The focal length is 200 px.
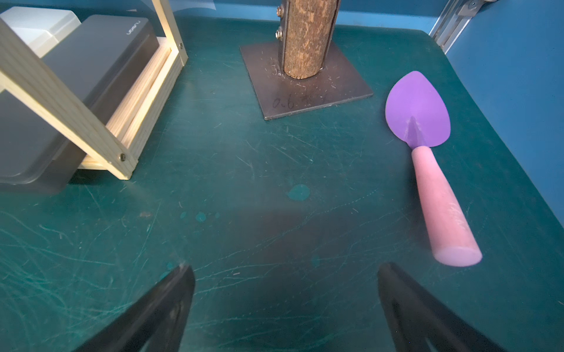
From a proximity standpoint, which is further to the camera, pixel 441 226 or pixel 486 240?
pixel 486 240

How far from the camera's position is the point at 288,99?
0.807ft

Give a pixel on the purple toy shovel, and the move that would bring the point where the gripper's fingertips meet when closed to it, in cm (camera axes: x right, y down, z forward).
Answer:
(427, 174), offset (13.1, -4.4, 8.4)

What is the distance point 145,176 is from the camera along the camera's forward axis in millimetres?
184

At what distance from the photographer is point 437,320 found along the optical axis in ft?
0.201

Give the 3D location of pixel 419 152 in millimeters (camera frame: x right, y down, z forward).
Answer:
(139, -13, 199)

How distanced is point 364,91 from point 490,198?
169mm

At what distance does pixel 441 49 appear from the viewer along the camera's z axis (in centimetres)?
36.9

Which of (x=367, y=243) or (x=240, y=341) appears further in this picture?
(x=367, y=243)

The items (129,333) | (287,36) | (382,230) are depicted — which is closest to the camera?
(129,333)

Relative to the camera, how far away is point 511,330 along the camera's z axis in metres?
0.140

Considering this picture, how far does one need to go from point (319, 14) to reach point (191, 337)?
276 millimetres

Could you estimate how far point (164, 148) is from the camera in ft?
0.658

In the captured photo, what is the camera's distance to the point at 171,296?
0.081m

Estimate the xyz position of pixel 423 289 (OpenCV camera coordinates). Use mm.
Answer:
(52, 42, 73)

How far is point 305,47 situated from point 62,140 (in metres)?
0.237

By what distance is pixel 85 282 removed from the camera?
138mm

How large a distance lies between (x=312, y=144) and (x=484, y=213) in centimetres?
17.4
